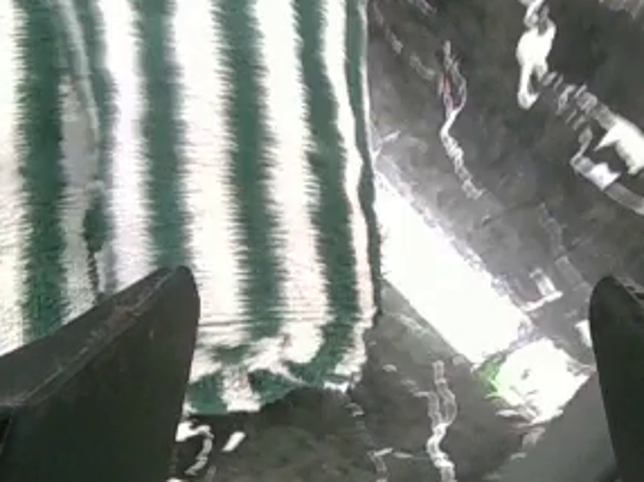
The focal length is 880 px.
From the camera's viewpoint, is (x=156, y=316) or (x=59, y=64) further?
(x=59, y=64)

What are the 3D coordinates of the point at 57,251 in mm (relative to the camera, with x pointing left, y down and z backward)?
(60, 2, -207)

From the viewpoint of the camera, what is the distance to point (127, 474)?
0.394 ft

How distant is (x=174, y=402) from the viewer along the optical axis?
0.468 feet

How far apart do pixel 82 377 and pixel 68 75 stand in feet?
0.362

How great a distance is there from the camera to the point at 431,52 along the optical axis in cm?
23.8

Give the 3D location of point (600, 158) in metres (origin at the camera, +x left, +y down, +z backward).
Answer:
(-0.080, -0.024, -0.247)

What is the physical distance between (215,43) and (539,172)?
107 mm

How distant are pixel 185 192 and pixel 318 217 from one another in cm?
2.8

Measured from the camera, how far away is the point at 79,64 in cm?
18.8

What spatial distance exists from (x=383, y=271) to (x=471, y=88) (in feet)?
0.184

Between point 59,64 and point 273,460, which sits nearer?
point 59,64

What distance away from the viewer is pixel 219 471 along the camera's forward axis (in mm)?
240

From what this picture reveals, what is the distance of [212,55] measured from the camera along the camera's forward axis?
181mm

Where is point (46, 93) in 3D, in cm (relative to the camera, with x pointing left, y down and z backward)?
(6.1, -3.3, -20.0)

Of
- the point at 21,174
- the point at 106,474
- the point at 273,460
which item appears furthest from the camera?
the point at 273,460

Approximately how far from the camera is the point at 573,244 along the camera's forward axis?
0.813ft

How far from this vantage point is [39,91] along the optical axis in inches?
7.86

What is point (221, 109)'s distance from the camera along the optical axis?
7.16 inches

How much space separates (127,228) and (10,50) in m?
0.052

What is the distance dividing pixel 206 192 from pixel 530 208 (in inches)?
4.10

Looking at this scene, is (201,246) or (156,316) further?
(201,246)

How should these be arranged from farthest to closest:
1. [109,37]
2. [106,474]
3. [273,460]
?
[273,460], [109,37], [106,474]
